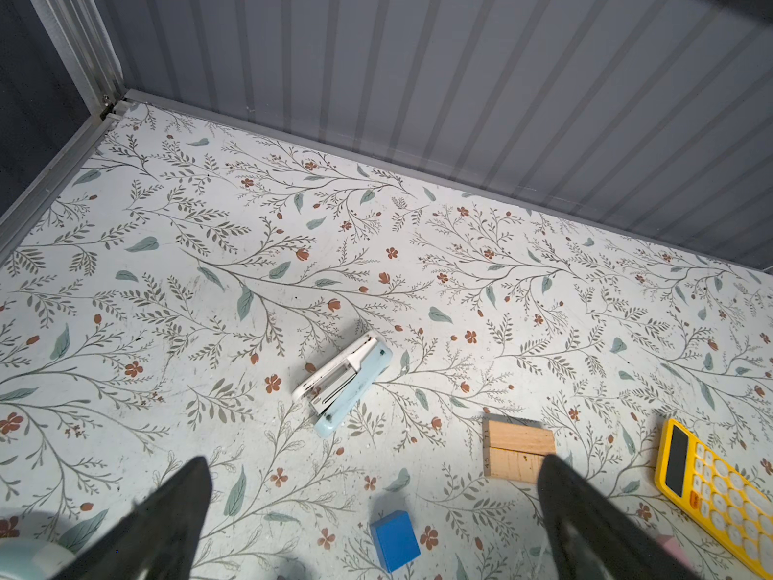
Q1. Alignment to the dark blue block at (394, 538), two components please: lateral and vertical.
[A] right: 0.7 in; up: 8.0 in [B] right: 0.7 in; down: 8.0 in
A1. [B] right: 0.7 in; down: 8.0 in

Q2. Teleop check — nudging the hand 13 in forward, would it still be short of the stapler at (339, 382)?
[A] Yes [B] No
A2. [B] No

Q3. How far must the end effector move forward until its tips are level with the dark blue block at (394, 538)?
[A] 9.6 in [B] 5.9 in [C] 3.7 in [D] 2.2 in
A3. [C] 3.7 in

